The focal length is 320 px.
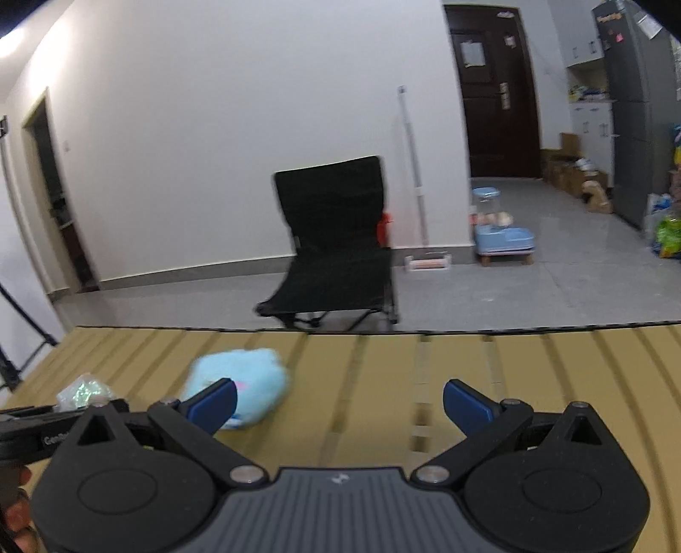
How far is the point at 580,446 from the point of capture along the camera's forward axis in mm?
55

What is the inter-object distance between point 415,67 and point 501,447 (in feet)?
4.699

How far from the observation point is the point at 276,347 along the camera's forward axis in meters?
0.316

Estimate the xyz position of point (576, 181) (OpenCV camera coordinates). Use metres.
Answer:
(2.219, -1.204, 2.208)

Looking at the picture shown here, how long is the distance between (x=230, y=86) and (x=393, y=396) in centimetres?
162.2

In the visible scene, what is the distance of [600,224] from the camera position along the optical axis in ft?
5.561

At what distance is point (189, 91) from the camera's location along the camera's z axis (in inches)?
48.78

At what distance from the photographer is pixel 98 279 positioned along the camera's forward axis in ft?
7.363

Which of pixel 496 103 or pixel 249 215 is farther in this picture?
pixel 496 103

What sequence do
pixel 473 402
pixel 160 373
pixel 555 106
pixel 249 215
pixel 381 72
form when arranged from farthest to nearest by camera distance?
pixel 555 106 > pixel 249 215 > pixel 381 72 > pixel 160 373 > pixel 473 402

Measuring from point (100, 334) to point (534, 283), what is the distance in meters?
1.499

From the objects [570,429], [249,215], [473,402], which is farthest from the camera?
[249,215]

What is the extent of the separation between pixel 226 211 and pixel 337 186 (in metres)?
0.933

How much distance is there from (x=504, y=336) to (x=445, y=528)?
0.857ft

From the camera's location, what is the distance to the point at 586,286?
1.110m

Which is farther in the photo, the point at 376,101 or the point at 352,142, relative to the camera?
the point at 352,142

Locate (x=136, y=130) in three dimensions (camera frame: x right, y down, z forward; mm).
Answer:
(-1261, -1089, 1405)

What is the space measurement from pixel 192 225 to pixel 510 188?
2.865 meters

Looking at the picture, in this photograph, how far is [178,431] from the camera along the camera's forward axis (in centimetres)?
7.0

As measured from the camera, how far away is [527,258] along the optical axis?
135.0 centimetres

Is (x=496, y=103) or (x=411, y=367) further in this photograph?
(x=496, y=103)

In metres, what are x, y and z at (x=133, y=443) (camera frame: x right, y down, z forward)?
(-0.051, 0.033, 0.059)

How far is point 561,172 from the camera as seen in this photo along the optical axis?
2446 mm
